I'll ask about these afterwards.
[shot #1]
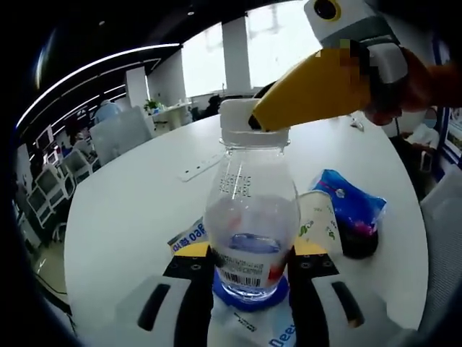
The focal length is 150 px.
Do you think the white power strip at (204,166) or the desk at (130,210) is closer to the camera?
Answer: the desk
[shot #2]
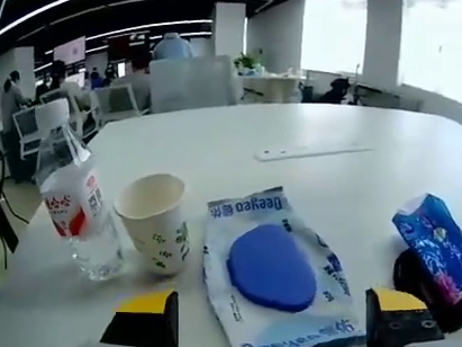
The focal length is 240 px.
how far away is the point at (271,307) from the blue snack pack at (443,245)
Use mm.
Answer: 196 mm
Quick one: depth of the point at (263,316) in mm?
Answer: 164 mm
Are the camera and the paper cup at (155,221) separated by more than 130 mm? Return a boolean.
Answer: true
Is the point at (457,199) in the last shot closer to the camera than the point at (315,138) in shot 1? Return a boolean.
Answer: true
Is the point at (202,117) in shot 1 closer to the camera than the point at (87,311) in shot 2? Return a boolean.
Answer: false
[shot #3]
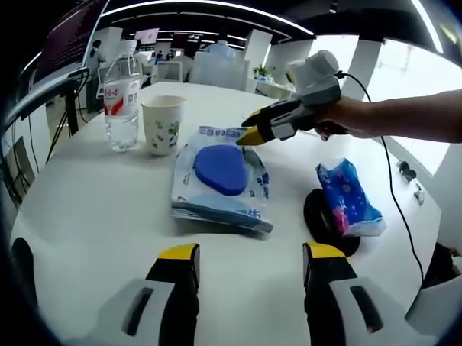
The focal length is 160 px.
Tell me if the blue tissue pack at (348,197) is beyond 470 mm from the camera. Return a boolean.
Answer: false
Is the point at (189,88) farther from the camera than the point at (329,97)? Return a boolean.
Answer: true
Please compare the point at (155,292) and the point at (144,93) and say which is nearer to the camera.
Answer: the point at (155,292)
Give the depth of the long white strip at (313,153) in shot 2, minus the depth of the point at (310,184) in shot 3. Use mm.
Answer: 227 mm
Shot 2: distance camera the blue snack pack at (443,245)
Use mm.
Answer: 168 mm
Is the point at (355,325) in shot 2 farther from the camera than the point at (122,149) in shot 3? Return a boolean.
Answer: false
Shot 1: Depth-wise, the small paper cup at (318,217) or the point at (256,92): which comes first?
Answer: the small paper cup at (318,217)
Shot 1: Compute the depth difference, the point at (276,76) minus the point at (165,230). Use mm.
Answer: 1938 mm
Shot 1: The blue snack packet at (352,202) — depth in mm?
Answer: 202 mm
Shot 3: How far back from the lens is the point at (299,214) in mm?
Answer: 195 mm
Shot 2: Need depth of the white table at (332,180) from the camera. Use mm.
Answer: 377 mm
